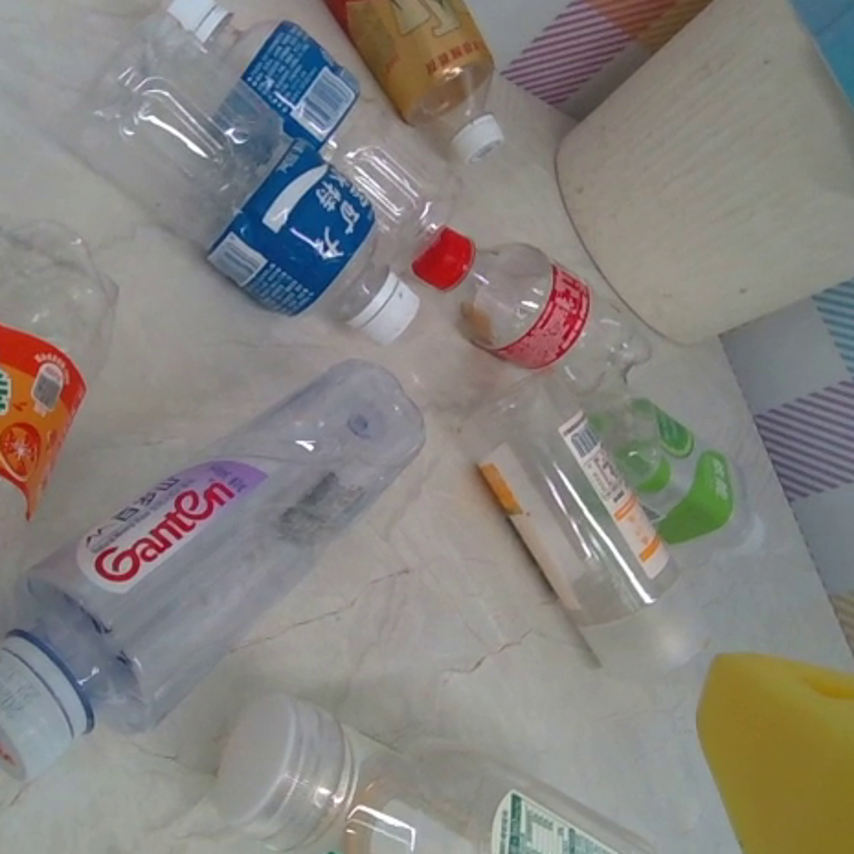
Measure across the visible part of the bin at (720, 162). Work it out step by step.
Actual size ≈ 21.3 cm
Edges: (647, 60), (797, 298)
Size in pixels = √((797 - 647)² + (298 - 60)²) = 281 px
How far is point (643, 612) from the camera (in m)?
0.341
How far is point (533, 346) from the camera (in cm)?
39.7
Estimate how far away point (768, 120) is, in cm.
46.5
